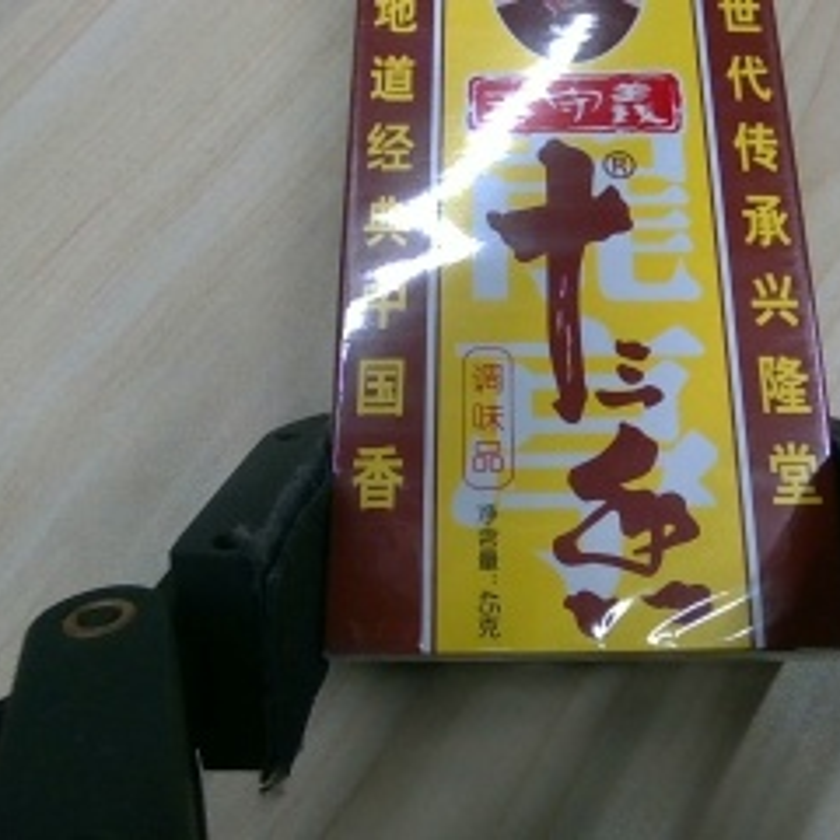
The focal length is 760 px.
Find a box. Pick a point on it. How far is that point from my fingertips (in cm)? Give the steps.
Where the fingertips would meet: pixel (572, 470), depth ≈ 11.4 cm
Box: pixel (586, 488), depth ≈ 7.9 cm
Forward = object depth − fingertip depth = 7.9 − 11.4 = -3.5 cm
Right of the fingertips ≈ -0.1 cm
Down from the fingertips ≈ 0.0 cm
Straight-line distance = √(forward² + right² + down²) = √((-3.5)² + (-0.1)² + 0.0²) = 3.5 cm
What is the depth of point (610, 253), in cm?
8.6
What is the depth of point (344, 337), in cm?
8.4
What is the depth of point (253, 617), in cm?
6.3
